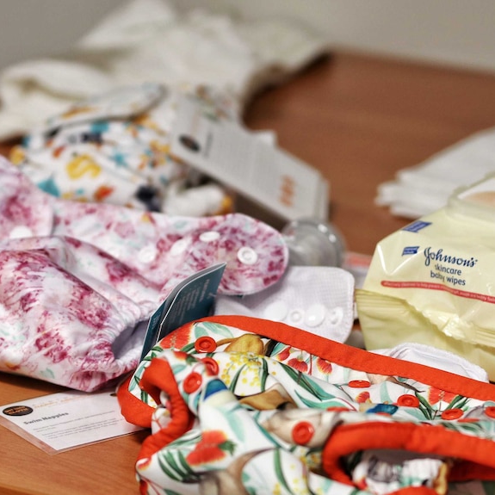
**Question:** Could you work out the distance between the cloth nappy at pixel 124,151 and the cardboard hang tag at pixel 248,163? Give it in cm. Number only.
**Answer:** 9.0

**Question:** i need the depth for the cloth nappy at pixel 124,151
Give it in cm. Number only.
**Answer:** 92.3

